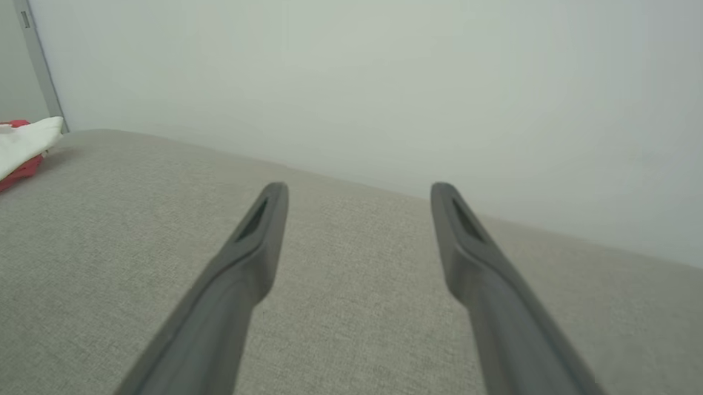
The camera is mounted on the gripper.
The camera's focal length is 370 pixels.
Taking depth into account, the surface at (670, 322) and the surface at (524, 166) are 29.6 cm apart.
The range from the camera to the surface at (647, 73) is 45.4 cm.
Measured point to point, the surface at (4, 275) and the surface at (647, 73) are 75.0 cm apart.
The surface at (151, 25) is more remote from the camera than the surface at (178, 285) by 39.1 cm.
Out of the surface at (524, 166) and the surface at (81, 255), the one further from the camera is the surface at (524, 166).
